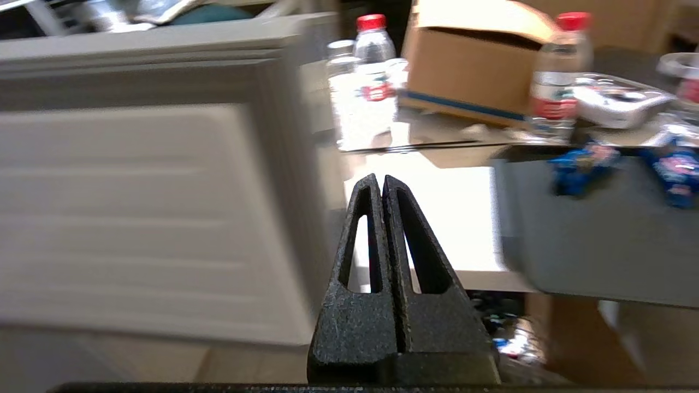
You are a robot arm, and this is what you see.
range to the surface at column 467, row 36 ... 60 cm
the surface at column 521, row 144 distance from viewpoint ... 66 cm
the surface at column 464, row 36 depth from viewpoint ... 61 cm
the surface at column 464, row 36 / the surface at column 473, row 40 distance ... 2 cm
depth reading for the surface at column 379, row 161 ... 68 cm
